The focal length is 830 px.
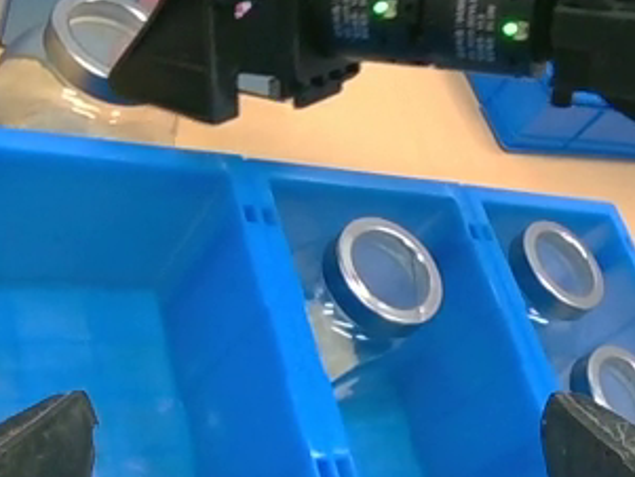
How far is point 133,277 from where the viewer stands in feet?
1.547

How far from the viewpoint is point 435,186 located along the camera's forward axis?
0.498 m

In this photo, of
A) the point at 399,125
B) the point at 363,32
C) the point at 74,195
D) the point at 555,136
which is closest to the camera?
the point at 363,32

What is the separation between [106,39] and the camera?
44.6 cm

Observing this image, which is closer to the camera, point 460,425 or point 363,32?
point 363,32

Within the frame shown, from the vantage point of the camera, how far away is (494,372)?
0.465 m

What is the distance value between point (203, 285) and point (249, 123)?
0.213 meters

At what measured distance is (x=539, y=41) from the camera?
0.339 m

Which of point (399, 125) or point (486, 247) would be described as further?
point (399, 125)

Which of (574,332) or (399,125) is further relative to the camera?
(399,125)

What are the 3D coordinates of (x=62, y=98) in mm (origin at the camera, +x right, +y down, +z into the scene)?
(-131, -71, 438)

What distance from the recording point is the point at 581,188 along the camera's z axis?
0.807 metres

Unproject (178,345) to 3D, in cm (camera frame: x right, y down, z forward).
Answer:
(-7.8, 6.0, 46.2)

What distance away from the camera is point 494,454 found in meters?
0.460

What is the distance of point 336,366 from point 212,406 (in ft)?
0.225

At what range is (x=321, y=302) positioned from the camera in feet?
1.442

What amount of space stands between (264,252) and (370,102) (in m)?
0.339

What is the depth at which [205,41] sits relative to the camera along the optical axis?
364mm

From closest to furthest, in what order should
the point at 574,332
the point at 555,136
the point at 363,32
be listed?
the point at 363,32 < the point at 574,332 < the point at 555,136

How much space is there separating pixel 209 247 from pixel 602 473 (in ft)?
1.091

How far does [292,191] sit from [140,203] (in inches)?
3.15

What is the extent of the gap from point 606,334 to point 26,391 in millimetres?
387

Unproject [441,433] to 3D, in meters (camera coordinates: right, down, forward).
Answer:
(0.077, 0.120, 0.498)
